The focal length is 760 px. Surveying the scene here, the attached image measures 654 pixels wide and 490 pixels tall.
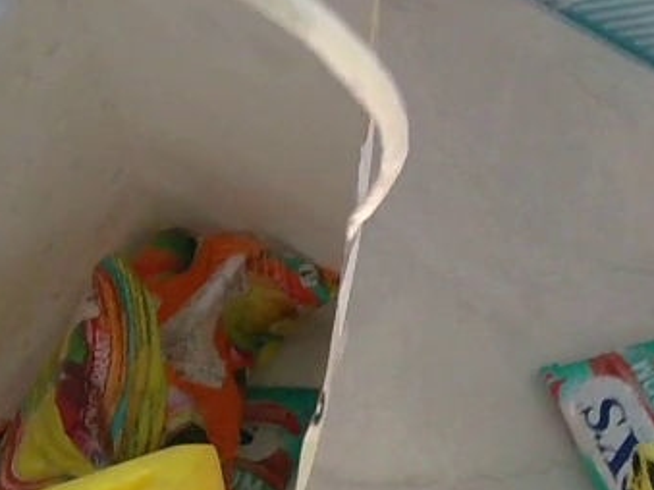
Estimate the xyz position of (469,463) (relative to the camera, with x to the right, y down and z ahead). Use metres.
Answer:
(0.073, 0.111, 0.386)

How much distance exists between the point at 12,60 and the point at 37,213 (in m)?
0.074

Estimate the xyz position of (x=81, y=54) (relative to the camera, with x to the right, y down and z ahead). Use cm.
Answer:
(-8.2, -6.4, 26.1)

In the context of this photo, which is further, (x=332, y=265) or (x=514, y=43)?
(x=514, y=43)

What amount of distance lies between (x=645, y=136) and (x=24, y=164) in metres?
0.372

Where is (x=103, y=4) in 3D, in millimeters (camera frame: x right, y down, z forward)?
(-68, -74, 236)

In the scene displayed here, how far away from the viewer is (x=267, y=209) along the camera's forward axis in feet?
1.055

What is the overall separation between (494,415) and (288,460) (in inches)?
4.48

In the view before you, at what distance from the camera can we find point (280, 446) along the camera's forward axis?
14.04 inches

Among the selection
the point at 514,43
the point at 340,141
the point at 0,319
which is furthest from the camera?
the point at 514,43

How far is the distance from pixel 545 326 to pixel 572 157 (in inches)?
4.54

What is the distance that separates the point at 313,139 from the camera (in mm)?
250

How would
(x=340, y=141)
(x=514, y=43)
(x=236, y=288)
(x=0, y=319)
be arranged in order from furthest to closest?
1. (x=514, y=43)
2. (x=236, y=288)
3. (x=0, y=319)
4. (x=340, y=141)

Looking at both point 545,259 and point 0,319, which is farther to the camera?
point 545,259

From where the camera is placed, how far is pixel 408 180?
17.70 inches

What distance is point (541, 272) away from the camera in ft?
1.409

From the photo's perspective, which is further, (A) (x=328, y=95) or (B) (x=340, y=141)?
(B) (x=340, y=141)

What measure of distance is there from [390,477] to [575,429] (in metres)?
0.096

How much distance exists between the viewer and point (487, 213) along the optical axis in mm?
443

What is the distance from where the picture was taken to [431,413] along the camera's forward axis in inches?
15.55

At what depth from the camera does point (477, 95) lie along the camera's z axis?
0.477 metres

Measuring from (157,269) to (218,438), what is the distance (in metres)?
0.090

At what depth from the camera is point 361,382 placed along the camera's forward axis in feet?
1.313
